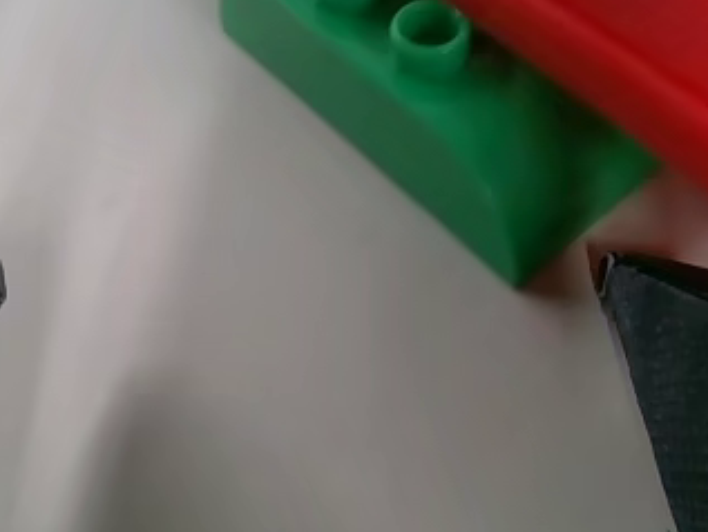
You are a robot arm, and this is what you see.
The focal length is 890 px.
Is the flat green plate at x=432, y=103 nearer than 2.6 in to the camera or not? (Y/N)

N

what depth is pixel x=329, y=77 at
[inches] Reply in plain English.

It's 4.6 in away.

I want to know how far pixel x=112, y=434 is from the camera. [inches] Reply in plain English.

It's roughly 4.3 in from the lens.

